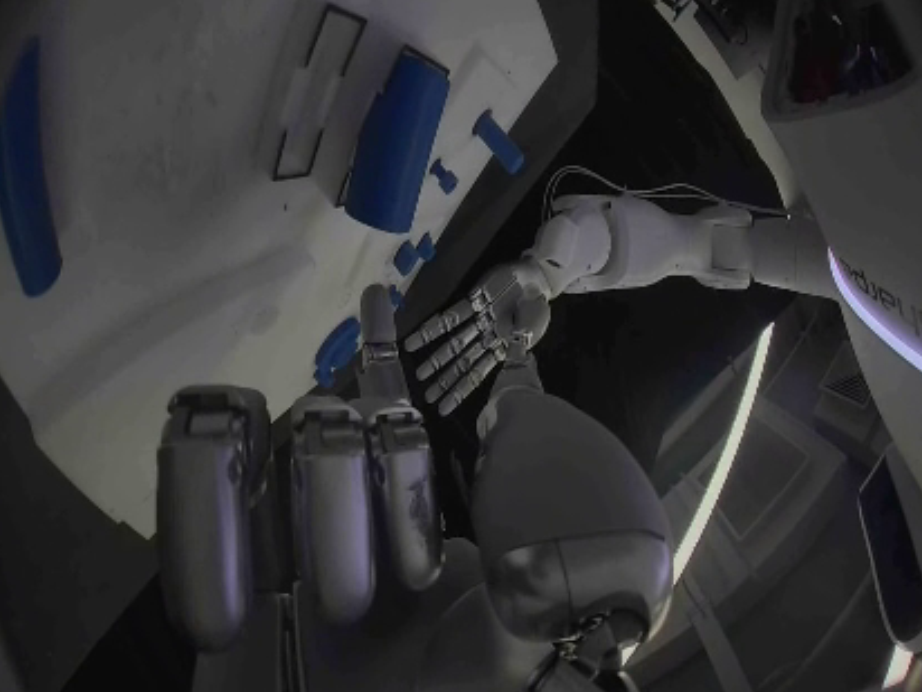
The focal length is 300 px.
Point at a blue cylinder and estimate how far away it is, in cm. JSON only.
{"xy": [397, 139], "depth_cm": 11.1}
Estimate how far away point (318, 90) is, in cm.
8.5
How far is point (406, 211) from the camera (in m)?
0.13
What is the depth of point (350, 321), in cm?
30.5
